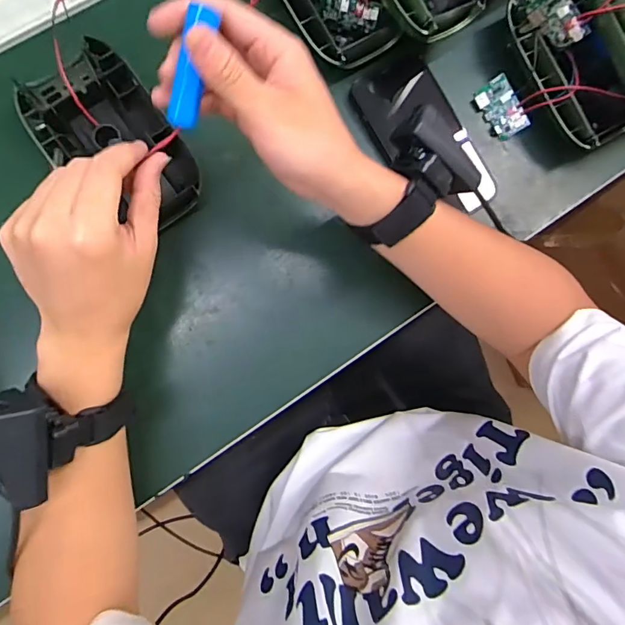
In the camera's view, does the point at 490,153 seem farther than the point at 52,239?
Yes

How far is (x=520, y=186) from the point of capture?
0.458 metres

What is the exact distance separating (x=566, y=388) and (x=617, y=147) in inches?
11.04

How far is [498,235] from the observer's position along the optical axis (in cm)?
37.5

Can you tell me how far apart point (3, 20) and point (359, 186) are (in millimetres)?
360

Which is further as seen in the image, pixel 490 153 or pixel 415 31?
pixel 490 153

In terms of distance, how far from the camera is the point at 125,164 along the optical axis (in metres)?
0.280

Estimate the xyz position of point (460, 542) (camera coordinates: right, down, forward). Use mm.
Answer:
(96, 149, 299)

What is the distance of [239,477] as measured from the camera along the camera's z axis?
560 mm

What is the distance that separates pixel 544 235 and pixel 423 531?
0.701m

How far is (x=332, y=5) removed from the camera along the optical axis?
1.352 ft

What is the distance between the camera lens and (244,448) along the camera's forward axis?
0.564 metres

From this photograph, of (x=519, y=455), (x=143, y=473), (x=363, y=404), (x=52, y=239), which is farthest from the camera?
(x=363, y=404)

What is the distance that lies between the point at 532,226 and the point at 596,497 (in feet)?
0.844

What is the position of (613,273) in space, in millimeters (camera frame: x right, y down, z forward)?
(486, -63, 746)

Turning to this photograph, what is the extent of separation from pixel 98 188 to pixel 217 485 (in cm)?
40.8

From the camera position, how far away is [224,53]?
0.264 metres

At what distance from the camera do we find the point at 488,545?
286 mm

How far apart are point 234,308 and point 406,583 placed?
25.3cm

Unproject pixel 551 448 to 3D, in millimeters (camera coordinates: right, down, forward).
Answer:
(177, 101, 343)

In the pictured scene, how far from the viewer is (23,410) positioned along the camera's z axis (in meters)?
0.272

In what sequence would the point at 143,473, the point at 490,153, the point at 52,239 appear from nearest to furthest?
the point at 52,239 → the point at 143,473 → the point at 490,153

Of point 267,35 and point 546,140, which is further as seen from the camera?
point 546,140
